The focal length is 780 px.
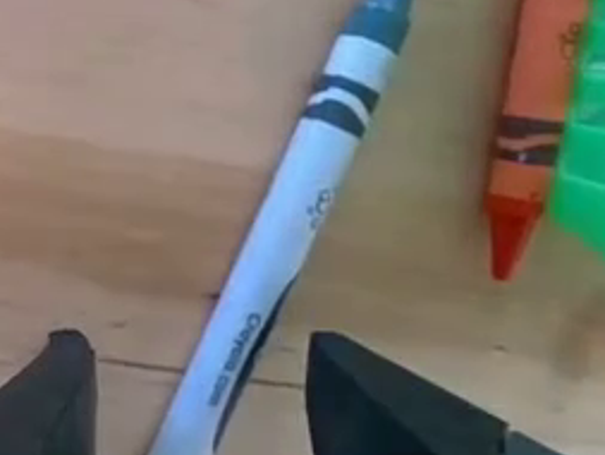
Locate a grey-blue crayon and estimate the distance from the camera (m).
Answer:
(280,269), 0.111 m

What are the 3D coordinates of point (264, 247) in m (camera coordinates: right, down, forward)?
(-0.006, 0.003, 0.110)

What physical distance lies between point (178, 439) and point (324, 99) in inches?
2.07

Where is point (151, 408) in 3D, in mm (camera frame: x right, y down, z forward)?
(-22, 27, 112)

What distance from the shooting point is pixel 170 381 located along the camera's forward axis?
112 mm

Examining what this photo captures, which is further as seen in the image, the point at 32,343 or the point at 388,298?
the point at 388,298

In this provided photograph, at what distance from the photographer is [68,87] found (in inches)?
3.81

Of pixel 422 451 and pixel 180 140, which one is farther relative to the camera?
pixel 180 140

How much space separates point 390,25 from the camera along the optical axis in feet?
0.36

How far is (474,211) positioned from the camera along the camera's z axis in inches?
4.97

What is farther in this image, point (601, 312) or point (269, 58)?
point (601, 312)

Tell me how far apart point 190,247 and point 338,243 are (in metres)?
0.02

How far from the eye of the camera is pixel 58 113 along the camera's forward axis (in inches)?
3.82

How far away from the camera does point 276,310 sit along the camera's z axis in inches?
4.45

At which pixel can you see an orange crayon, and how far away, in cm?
(548, 20), 11.6 cm

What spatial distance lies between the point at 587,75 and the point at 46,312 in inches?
3.18

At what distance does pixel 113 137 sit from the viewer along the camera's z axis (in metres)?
0.10

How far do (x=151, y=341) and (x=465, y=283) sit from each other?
0.05m

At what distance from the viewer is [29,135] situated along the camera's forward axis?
0.315 ft
